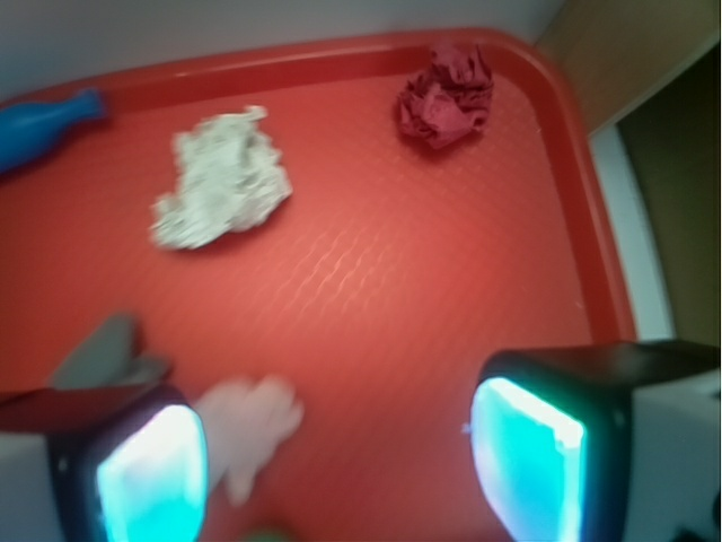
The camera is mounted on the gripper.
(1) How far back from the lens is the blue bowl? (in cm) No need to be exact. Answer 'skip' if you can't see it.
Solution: skip
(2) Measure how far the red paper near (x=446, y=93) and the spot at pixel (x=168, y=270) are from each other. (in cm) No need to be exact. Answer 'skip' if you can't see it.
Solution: 19
